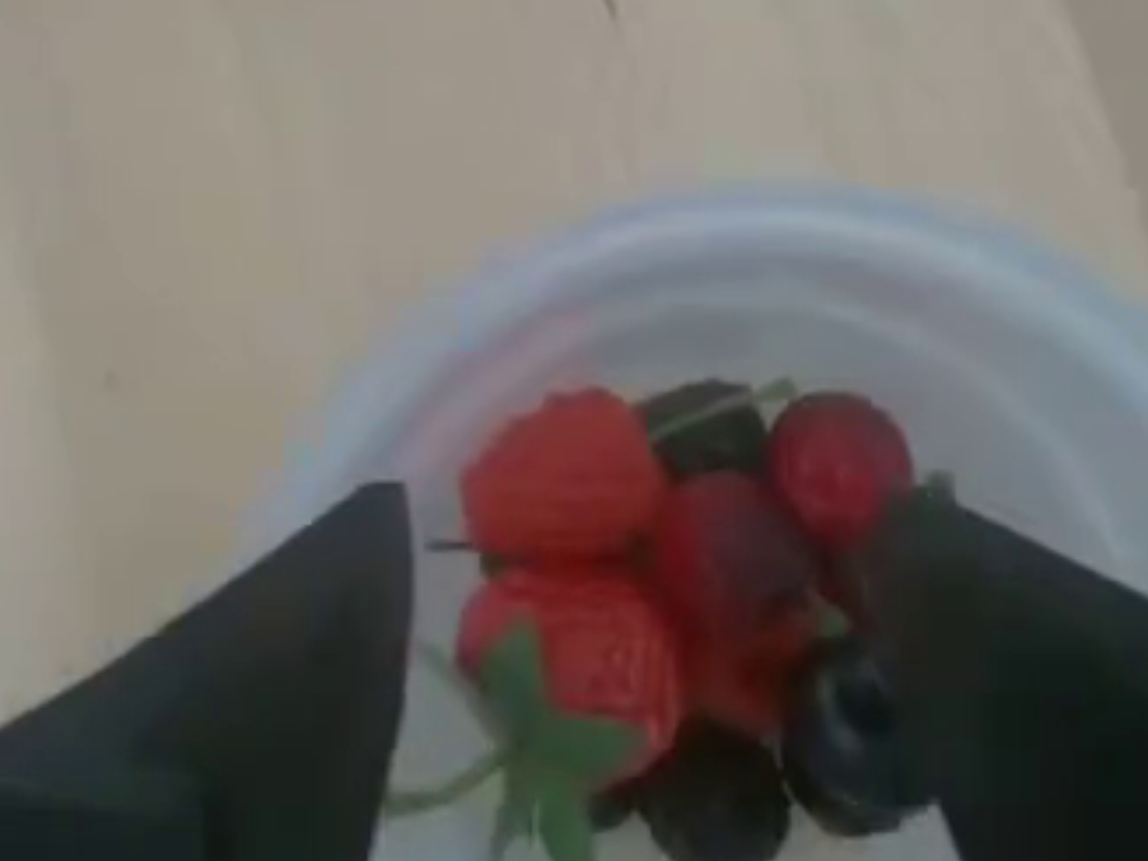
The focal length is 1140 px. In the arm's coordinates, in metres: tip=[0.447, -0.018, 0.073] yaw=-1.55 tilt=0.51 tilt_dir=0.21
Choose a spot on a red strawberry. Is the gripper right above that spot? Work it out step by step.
Red strawberry: pixel (561, 488)
Spot straight below the gripper: (650, 566)
Error right in the picture ~ -0.009 m
Error up in the picture ~ 0.007 m
Picture right, in the arm's axes = (cos(yaw), sin(yaw)) = (cos(-1.55), sin(-1.55)) = (0.021, -1.000)
Picture up, in the arm's axes = (-sin(yaw), cos(yaw)) = (1.000, 0.021)
Move = error right * picture right + error up * picture up = -0.009 * (0.021, -1.000) + 0.007 * (1.000, 0.021) = (0.007, 0.009) m
Goal = tip + move = (0.447, -0.018) + (0.007, 0.009) = (0.454, -0.009) m
Length of the move = sqrt(0.007**2 + 0.009**2) = 0.011 m
Lined up (within 0.02 m)? 0.011 < 0.02, so yes
